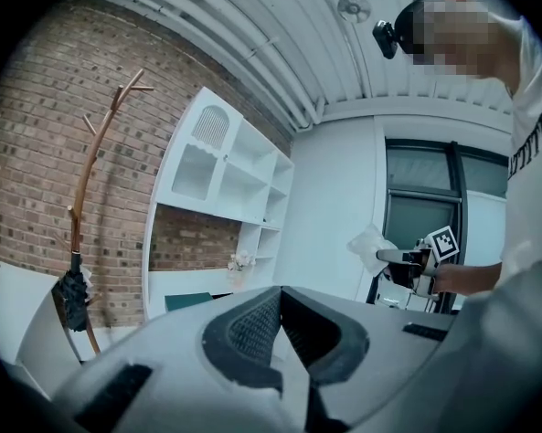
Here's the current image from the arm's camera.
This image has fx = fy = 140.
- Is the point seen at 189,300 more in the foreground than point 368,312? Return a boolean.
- False
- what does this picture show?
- a fisheye view from a gripper of a room with a white cabinet, a brick wall and a person holding a device with a square marker.
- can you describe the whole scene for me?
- this is a wide, fisheye view of a room with a brick wall, a white shelving cabinet and a ceiling with exposed pipes. a wooden coat rack with something dark hanging low on it stands on the left, and a person in a white top is on the right, holding a device with a black and white square marker on it. the dark jaws of a gripper show at the bottom.
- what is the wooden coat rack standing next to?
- it's standing next to a brick wall.
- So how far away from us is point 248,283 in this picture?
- 40.4 in.
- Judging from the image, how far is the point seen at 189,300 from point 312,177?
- 62.0 in.
